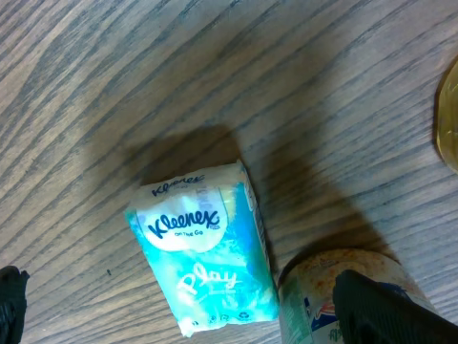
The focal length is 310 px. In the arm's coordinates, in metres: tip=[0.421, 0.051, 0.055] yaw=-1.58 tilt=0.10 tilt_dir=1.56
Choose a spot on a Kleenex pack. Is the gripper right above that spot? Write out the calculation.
Kleenex pack: pixel (193, 214)
Going straight down, the gripper lands at: (195, 223)
Error right in the image ≈ -0.001 m
Error up in the image ≈ 0.004 m
Image right, in the arm's axes = (cos(yaw), sin(yaw)) = (cos(-1.58), sin(-1.58)) = (-0.009, -1.000)
Image up, in the arm's axes = (-sin(yaw), cos(yaw)) = (1.000, -0.009)
Move = error right * image right + error up * image up = -0.001 * (-0.009, -1.000) + 0.004 * (1.000, -0.009) = (0.004, 0.001) m
New position = tip + move = (0.421, 0.051) + (0.004, 0.001) = (0.425, 0.052) m
Distance to move = sqrt(0.004^2 + 0.001^2) = 0.004 m
Lined up (within 0.02 m)? 0.004 < 0.02, so yes
